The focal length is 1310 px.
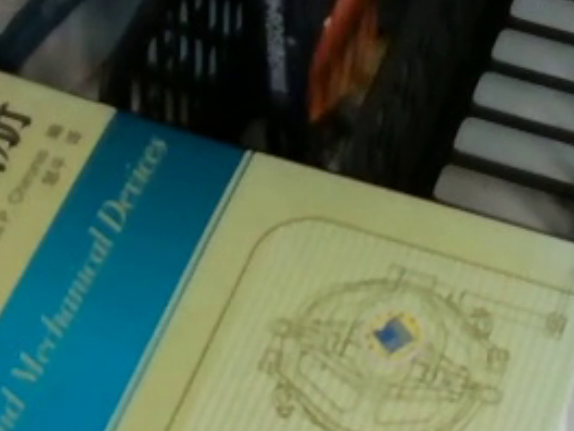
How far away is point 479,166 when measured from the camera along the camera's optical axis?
50.8cm

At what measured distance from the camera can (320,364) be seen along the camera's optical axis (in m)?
0.354

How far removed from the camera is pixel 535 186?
0.500 m

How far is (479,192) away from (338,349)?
0.166 meters

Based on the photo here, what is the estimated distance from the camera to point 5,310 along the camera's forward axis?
0.372 metres

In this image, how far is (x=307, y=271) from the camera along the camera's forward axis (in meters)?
0.370

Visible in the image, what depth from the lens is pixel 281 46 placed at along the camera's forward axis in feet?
1.306

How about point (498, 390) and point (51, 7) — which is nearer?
point (498, 390)

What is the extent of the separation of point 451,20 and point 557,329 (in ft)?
0.524

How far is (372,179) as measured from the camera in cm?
43.4

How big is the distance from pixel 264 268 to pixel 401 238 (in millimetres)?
40

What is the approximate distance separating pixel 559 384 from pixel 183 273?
10.9 cm

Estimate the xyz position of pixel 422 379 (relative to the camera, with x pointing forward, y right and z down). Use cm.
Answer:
(34.9, 3.6, 4.4)

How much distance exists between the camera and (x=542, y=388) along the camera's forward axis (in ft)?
1.133

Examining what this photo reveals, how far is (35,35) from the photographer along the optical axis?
1.652 feet

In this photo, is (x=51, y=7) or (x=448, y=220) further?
(x=51, y=7)

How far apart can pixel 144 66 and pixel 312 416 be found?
5.91 inches

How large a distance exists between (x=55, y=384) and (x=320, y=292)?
7.6 cm

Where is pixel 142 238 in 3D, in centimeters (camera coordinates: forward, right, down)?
(38.1, -4.1, 0.7)

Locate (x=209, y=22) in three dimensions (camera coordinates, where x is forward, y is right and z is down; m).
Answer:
(0.480, -0.027, -0.068)
